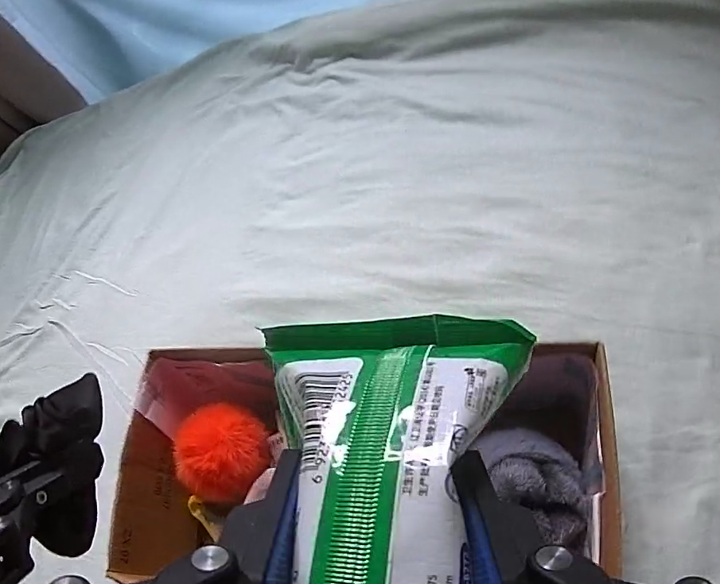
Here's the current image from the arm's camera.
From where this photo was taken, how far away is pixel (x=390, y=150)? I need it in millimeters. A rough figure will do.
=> The camera is 511 millimetres from pixel (x=390, y=150).
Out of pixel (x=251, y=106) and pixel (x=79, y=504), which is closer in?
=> Should be pixel (x=79, y=504).
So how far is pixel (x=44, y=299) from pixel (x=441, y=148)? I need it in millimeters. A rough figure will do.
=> Estimated: 575 millimetres.
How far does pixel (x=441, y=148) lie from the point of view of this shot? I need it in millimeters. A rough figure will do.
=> The camera is 490 millimetres from pixel (x=441, y=148).
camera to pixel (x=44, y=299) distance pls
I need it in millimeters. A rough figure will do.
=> That's 608 millimetres.
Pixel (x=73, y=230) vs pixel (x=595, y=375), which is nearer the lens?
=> The closer one is pixel (x=595, y=375).
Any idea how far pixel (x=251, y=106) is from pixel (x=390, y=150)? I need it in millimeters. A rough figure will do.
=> About 253 millimetres, straight-line.
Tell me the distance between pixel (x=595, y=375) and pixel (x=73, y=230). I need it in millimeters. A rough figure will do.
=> 729 millimetres
